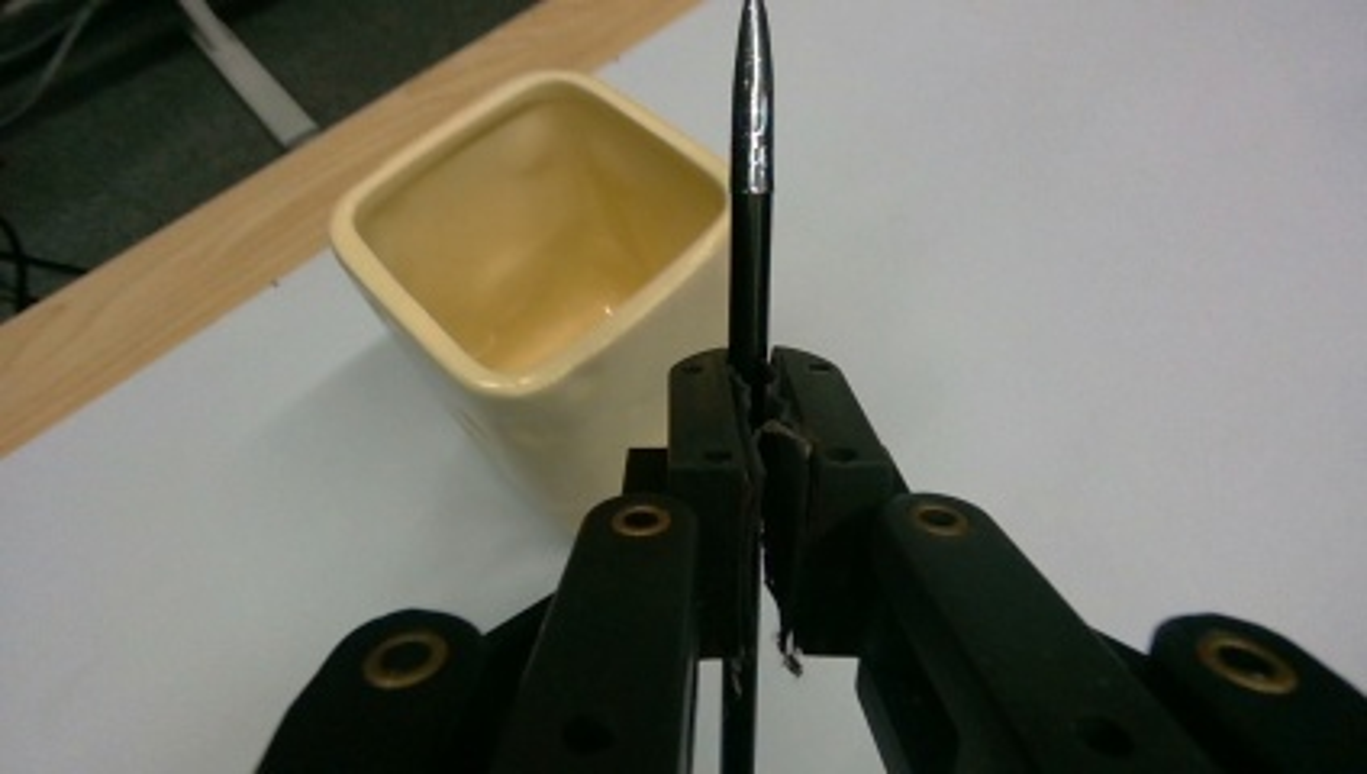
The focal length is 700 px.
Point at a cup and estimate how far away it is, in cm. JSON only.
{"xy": [540, 275], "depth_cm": 24.1}
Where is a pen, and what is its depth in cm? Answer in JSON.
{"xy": [749, 178], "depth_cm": 10.2}
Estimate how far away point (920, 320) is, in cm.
27.4
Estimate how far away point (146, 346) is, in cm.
31.8
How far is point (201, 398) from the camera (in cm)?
27.8
